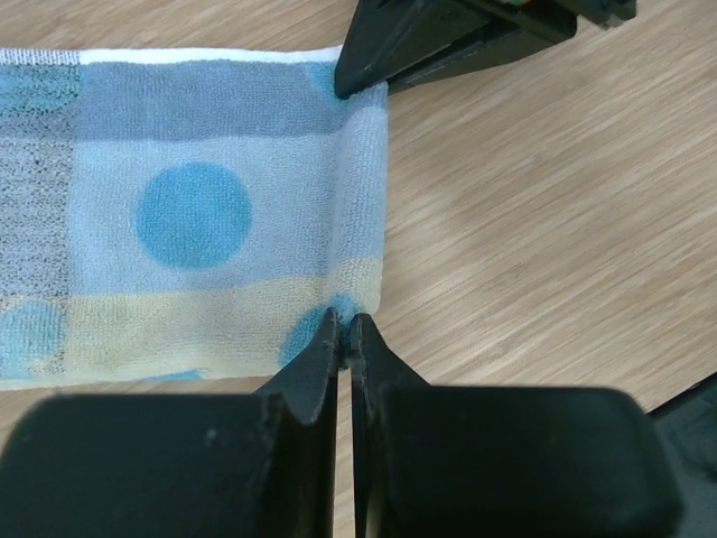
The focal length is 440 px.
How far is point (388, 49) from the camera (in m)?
0.150
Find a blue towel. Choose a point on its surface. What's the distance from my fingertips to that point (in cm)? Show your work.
Where the fingertips would meet: pixel (349, 325), depth ≈ 14.9 cm
Blue towel: pixel (193, 193), depth ≈ 18.1 cm
Forward = object depth - fingertip depth = 18.1 - 14.9 = 3.2 cm
Right of the fingertips ≈ -6.5 cm
Down from the fingertips ≈ -5.0 cm
Total distance = √(forward² + right² + down²) = √(3.2² + (-6.5)² + (-5.0)²) = 8.8 cm
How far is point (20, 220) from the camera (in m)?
0.170
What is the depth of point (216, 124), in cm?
18.4
